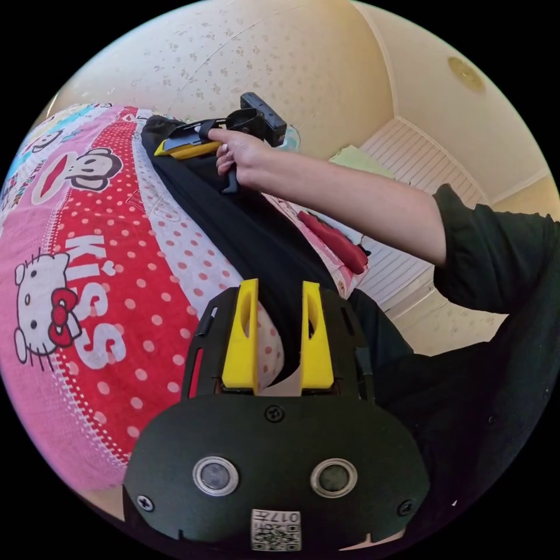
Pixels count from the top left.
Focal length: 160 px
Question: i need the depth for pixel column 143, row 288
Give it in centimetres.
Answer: I'd say 10.1 centimetres.

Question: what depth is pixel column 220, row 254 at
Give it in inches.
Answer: Somewhere near 7.5 inches.

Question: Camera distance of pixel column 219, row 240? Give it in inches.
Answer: Somewhere near 7.5 inches.

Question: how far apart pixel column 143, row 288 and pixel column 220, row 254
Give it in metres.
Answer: Estimated: 0.103 metres.

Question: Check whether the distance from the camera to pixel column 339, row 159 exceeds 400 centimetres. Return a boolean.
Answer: False

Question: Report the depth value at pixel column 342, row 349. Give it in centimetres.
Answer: I'd say 7.4 centimetres.

